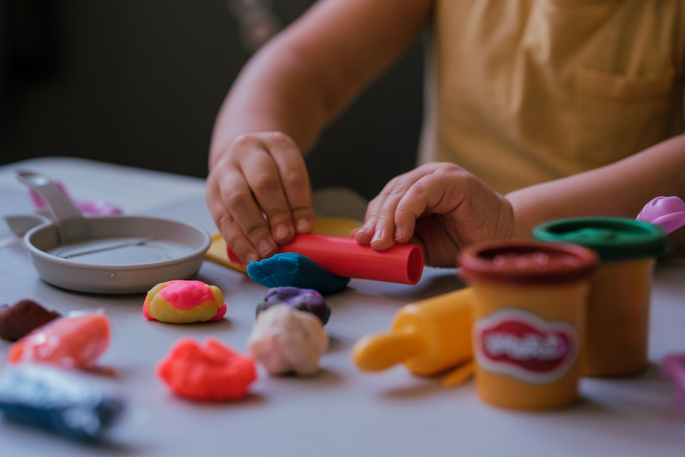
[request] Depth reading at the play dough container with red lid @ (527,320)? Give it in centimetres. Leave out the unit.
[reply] 43.2
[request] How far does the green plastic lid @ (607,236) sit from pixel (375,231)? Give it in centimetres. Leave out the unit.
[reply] 17.3
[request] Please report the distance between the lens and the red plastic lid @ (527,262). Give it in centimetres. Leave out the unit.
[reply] 43.9
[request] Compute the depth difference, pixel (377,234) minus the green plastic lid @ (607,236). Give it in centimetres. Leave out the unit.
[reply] 13.3
